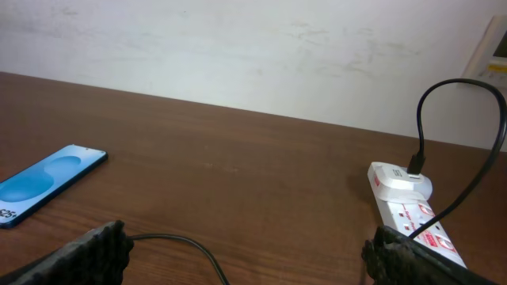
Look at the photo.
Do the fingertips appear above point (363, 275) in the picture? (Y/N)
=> Y
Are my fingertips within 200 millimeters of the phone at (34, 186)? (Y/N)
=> N
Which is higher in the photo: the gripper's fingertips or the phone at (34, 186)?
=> the phone at (34, 186)
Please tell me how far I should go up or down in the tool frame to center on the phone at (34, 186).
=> down 117 millimeters
